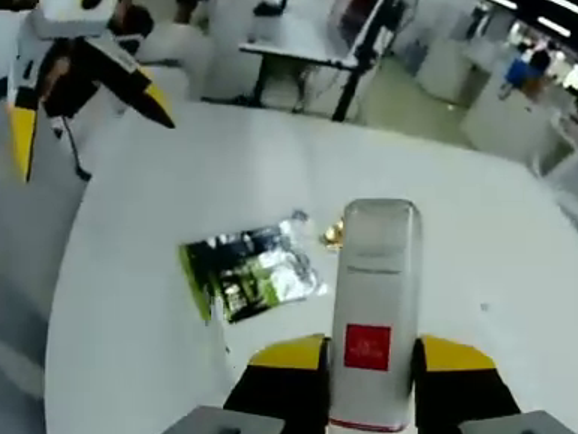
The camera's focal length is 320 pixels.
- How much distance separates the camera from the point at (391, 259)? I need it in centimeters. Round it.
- About 10 centimeters.
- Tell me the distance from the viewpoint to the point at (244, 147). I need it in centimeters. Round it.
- About 56 centimeters.
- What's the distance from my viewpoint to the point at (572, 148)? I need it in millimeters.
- About 1662 millimeters.
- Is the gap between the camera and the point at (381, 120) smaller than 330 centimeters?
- Yes.
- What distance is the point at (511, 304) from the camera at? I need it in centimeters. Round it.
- About 43 centimeters.
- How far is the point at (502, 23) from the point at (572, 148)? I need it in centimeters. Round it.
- About 315 centimeters.
